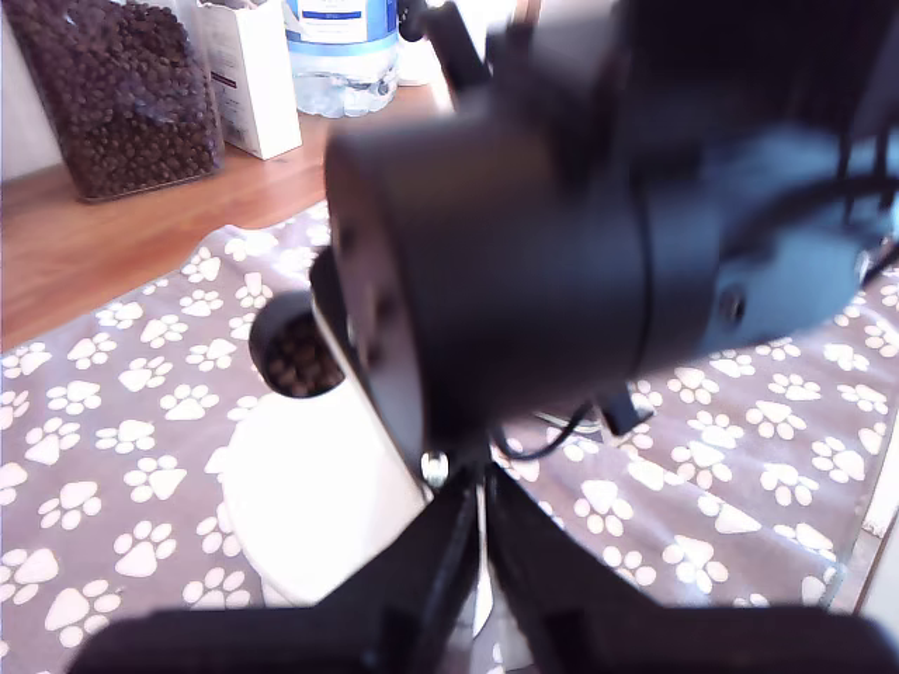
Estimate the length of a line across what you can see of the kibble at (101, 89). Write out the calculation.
Physical size ≈ 13.9 cm
Edge pixels: (48, 110), (196, 52)
Size in pixels = √((196 - 48)² + (110 - 52)²) = 159 px
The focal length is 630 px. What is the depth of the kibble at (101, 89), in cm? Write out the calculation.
Distance from the camera = focal length × physical size / size in pixels = 630 × 13.9 / 159 = 55.1 cm
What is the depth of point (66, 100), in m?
0.534
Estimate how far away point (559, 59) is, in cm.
11.2
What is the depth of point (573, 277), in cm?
10.2
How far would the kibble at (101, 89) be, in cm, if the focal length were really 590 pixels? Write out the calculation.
Distance from the camera = focal length × physical size / size in pixels = 590 × 13.9 / 159 = 51.6 cm
